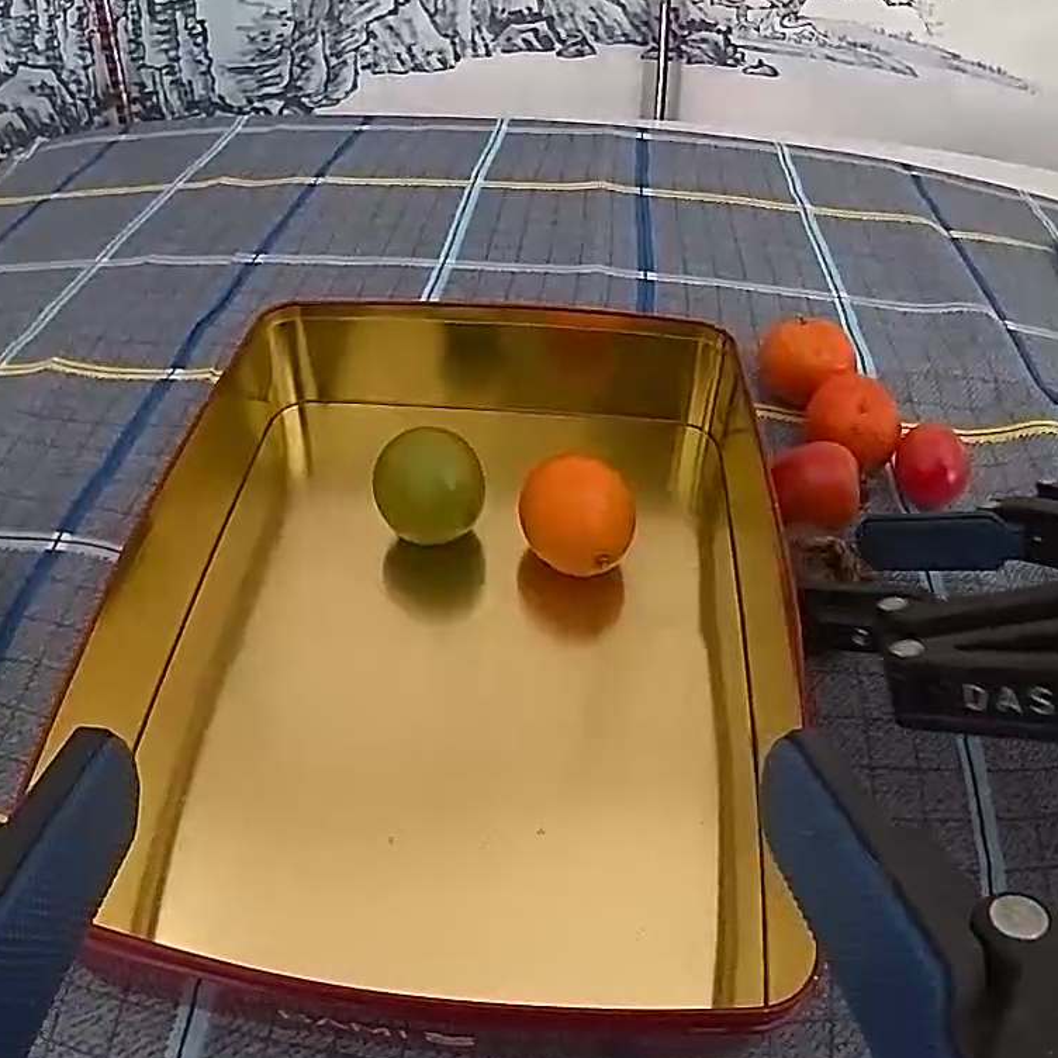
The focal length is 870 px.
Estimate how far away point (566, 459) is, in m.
0.270
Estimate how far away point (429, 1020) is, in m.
0.142
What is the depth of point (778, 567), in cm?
21.7
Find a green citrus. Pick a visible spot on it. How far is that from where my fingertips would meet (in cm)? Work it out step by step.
Where the fingertips would meet: at (448, 727), depth: about 13.1 cm
Green citrus: at (428, 484), depth: about 26.7 cm
Forward = object depth - fingertip depth = 26.7 - 13.1 = 13.6 cm
Right of the fingertips: about -0.6 cm
Down from the fingertips: about -4.0 cm
Total distance = sqrt(forward^2 + right^2 + down^2) = sqrt(13.6^2 + (-0.6)^2 + (-4.0)^2) = 14.2 cm
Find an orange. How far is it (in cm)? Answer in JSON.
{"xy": [576, 515], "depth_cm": 25.7}
